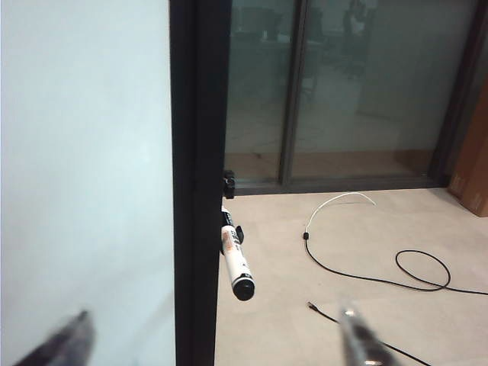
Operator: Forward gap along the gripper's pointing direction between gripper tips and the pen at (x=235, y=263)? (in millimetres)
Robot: 120
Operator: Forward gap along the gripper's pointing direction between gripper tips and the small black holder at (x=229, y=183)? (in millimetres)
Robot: 165
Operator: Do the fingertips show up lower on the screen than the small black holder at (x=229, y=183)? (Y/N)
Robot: Y.
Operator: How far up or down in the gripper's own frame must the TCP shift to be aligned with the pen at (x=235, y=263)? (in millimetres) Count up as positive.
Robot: -99
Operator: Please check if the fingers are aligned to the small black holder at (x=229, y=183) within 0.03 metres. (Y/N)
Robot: N.
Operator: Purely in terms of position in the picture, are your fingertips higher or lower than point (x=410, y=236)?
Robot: Lower.
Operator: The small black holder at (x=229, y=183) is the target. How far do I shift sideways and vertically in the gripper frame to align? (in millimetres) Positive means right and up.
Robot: -9, -59
